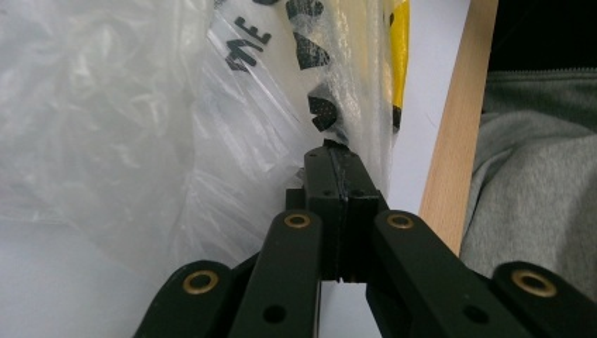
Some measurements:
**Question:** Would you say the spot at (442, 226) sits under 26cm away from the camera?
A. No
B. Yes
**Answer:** B.

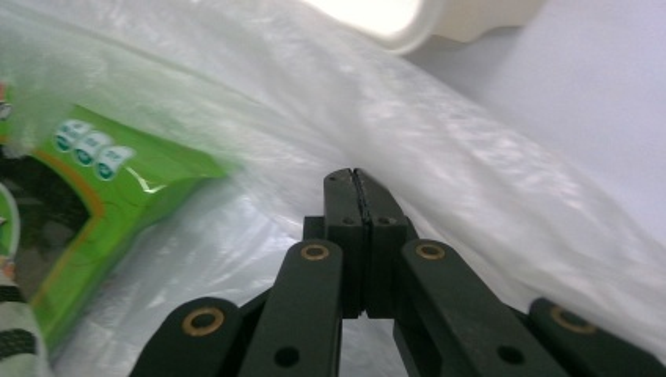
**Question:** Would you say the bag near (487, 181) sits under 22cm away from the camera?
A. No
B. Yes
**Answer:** B.

